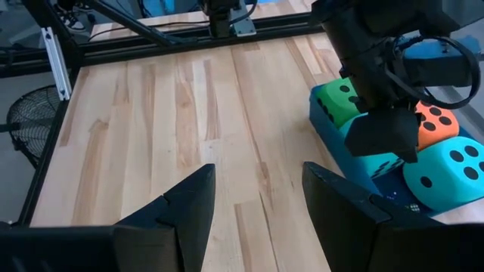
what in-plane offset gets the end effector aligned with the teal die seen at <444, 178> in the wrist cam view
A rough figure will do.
257 mm right, 112 mm down.

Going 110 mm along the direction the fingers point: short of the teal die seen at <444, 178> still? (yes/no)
Yes.

